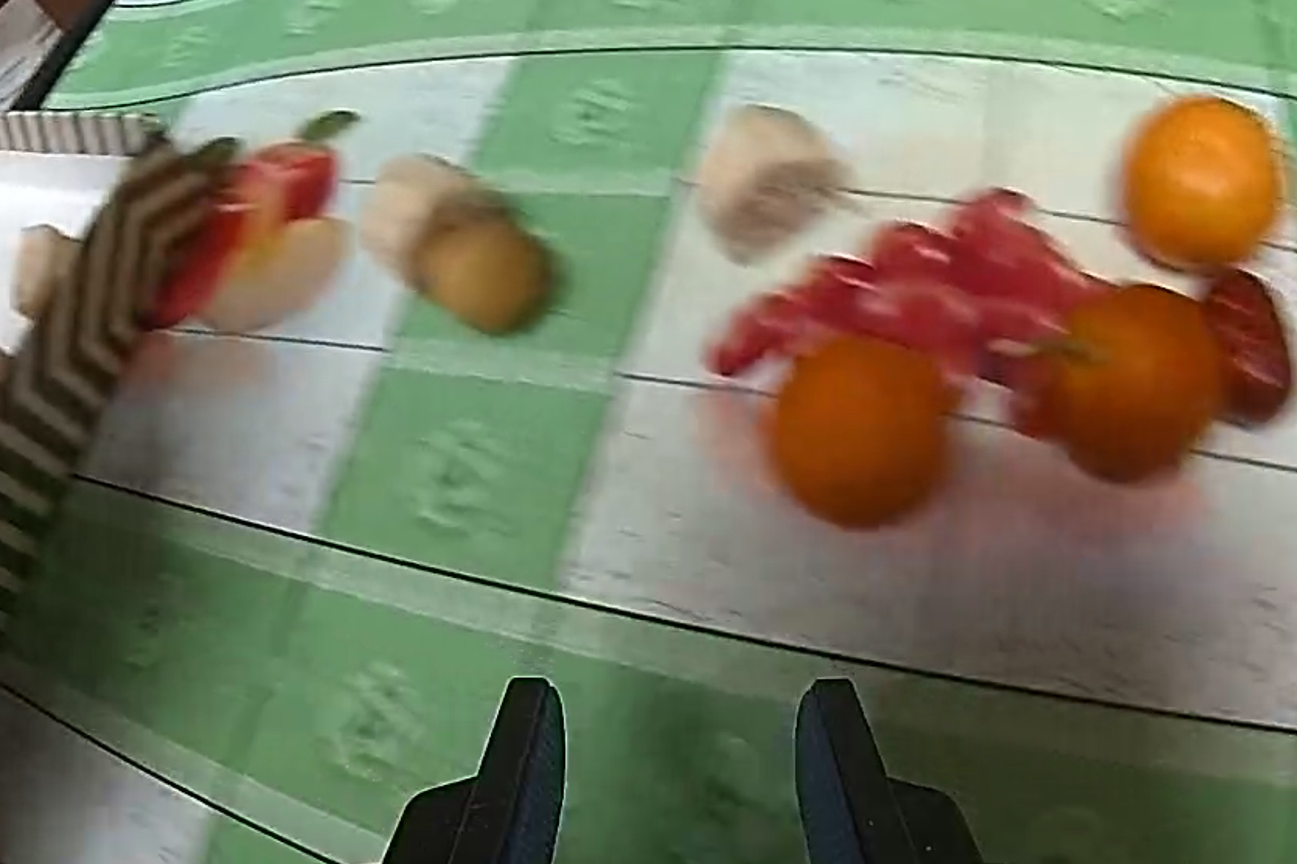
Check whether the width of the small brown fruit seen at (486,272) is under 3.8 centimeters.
yep

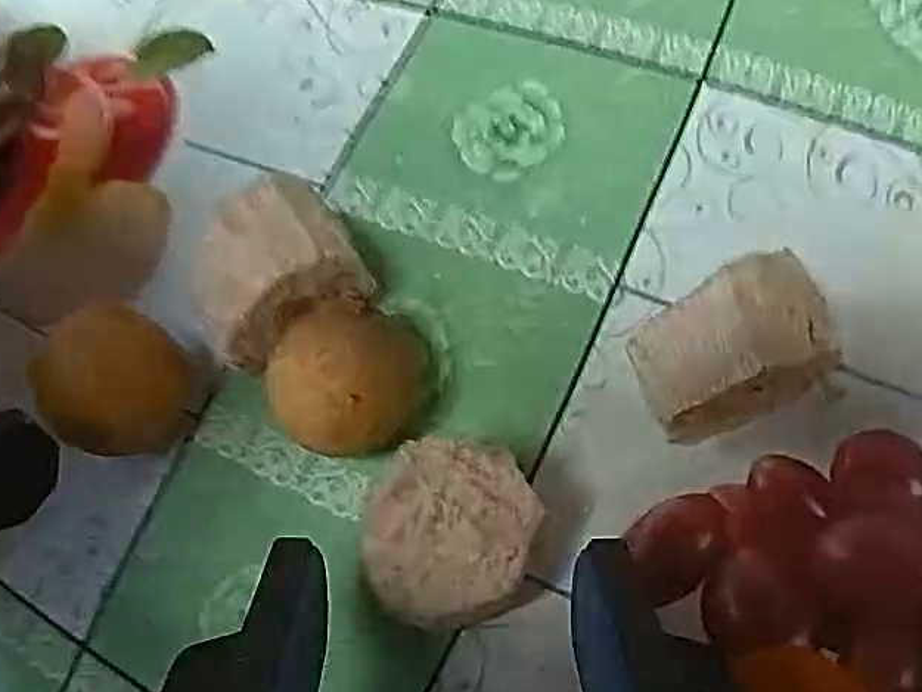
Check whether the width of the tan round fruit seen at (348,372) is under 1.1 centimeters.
nope

